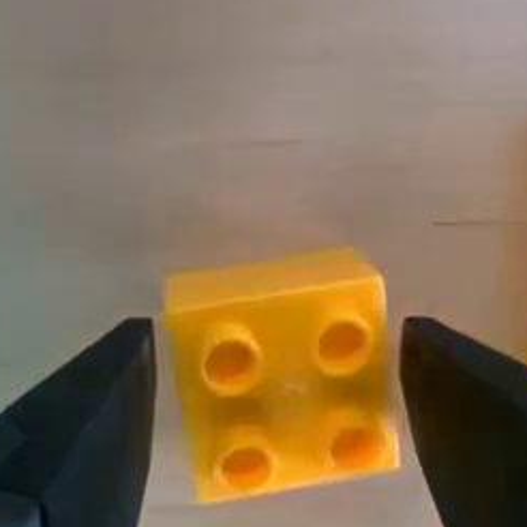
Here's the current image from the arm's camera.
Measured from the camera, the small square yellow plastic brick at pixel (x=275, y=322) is ten centimetres away.
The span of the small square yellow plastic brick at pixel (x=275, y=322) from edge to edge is three centimetres.
